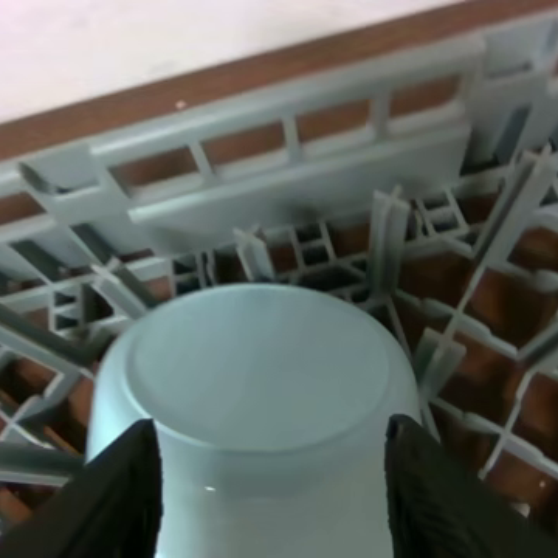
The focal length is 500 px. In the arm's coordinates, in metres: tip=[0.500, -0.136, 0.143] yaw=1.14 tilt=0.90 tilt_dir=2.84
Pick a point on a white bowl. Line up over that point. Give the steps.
White bowl: pixel (264, 371)
Spot straight below the gripper: (284, 478)
Offset right in the image: about -0.007 m
Offset up in the image: about 0.030 m
Image right, in the arm's axes = (cos(yaw), sin(yaw)) = (cos(1.14), sin(1.14)) = (0.418, 0.909)
Image up, in the arm's axes = (-sin(yaw), cos(yaw)) = (-0.909, 0.418)
Move = offset right * image right + offset up * image up = -0.007 * (0.418, 0.909) + 0.030 * (-0.909, 0.418) = (-0.030, 0.006) m
New position = tip + move = (0.500, -0.136) + (-0.030, 0.006) = (0.470, -0.130) m
Length of the move = sqrt((-0.030)^2 + 0.006^2) = 0.031 m
Lined up before moving (within 0.02 m)? 0.031 >= 0.02, so no
